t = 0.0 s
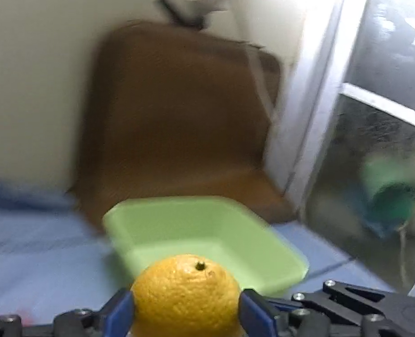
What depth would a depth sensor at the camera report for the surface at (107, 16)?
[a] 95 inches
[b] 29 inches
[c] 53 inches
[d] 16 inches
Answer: [d] 16 inches
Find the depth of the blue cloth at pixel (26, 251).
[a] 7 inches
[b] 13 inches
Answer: [b] 13 inches
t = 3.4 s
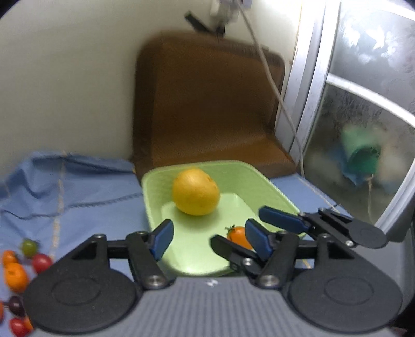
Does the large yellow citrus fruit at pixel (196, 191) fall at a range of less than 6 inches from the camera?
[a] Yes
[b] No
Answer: [b] No
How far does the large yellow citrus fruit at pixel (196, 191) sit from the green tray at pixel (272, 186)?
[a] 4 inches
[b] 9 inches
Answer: [a] 4 inches
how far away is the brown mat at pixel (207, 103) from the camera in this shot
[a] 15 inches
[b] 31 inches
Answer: [a] 15 inches
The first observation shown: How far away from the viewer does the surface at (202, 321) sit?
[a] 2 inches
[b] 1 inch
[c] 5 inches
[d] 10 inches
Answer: [c] 5 inches
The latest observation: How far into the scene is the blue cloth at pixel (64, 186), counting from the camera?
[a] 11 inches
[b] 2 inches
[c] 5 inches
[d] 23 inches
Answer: [a] 11 inches
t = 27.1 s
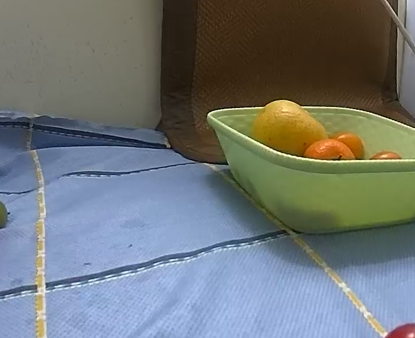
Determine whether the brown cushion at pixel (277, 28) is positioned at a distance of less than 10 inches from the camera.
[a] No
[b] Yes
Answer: [a] No
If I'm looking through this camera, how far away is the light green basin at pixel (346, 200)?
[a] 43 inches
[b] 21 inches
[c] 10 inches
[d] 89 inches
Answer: [c] 10 inches
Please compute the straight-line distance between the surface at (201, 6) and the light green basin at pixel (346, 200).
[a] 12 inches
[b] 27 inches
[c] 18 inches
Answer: [a] 12 inches
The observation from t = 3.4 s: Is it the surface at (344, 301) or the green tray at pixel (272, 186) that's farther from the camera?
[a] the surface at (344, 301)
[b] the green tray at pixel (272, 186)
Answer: [b] the green tray at pixel (272, 186)
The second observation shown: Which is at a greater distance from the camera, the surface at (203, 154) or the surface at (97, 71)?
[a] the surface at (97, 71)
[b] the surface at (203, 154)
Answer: [b] the surface at (203, 154)
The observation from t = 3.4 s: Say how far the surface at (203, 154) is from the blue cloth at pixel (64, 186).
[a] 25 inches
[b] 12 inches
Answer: [b] 12 inches
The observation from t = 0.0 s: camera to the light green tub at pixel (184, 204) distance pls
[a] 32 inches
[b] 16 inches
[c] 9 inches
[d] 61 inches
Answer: [b] 16 inches
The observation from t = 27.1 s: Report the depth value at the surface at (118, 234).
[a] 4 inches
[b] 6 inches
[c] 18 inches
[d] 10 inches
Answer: [d] 10 inches
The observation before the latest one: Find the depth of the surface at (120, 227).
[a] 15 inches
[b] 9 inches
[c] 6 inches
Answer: [b] 9 inches
